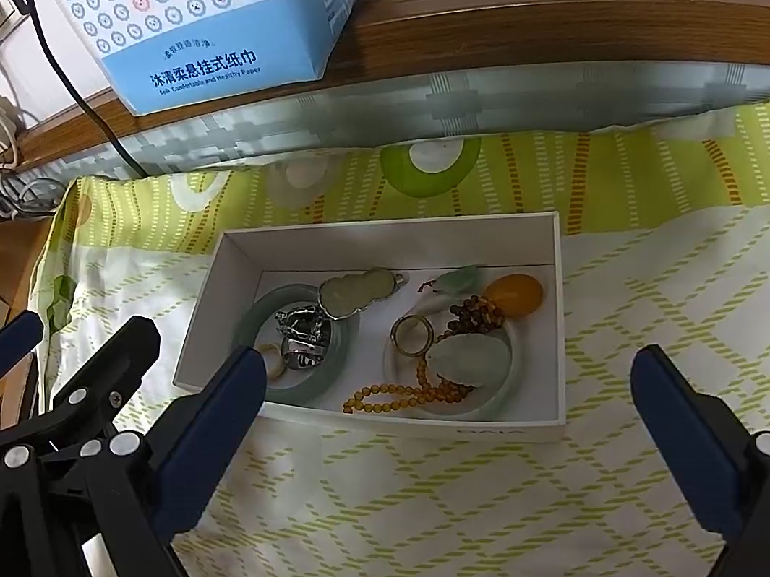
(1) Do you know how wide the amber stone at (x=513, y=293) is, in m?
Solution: 0.024 meters
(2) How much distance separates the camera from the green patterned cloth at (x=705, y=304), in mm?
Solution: 192 millimeters
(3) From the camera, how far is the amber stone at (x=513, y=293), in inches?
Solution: 8.2 inches
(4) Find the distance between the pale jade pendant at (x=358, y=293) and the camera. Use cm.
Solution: 23.5 centimeters
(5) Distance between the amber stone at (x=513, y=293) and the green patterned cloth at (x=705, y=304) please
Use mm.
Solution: 99 millimeters
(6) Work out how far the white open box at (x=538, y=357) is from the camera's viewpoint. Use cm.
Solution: 20.1 centimeters
